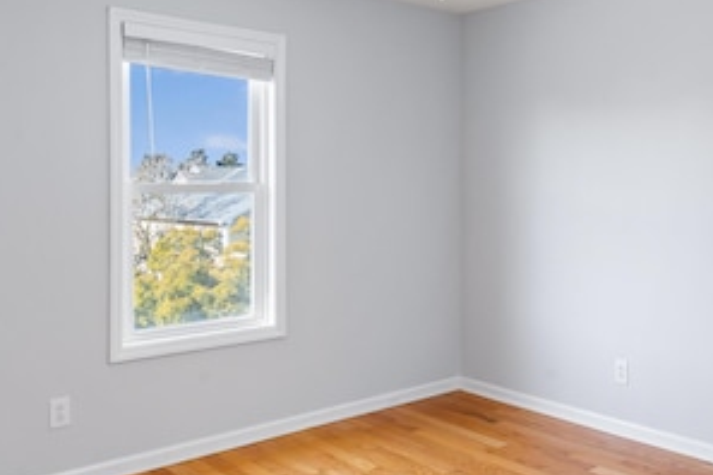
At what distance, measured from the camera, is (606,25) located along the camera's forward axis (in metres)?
4.02

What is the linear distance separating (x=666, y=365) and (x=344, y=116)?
2329 millimetres

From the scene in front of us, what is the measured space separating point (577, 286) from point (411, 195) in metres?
1.22

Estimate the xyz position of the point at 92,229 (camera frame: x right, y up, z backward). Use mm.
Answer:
(-1207, 50, -3717)

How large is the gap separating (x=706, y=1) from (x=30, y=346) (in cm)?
360

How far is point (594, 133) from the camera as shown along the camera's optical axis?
4.14 metres

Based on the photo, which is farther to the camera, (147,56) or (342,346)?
(342,346)

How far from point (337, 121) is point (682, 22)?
2.04m

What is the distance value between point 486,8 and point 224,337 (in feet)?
8.62

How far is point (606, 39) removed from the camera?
13.2 ft

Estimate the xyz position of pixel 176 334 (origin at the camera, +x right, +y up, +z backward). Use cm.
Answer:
(-90, -49, -407)

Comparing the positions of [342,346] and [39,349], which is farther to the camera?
[342,346]

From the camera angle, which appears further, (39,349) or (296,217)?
(296,217)

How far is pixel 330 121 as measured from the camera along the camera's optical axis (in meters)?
4.46

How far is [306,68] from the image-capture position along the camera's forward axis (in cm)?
433

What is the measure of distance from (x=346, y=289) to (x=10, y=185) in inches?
74.0

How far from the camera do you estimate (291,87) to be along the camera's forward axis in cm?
428

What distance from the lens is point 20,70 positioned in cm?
350

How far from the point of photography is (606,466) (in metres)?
3.61

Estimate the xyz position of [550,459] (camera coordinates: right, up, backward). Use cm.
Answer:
(100, -112, -375)

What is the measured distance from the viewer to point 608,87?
4029 mm
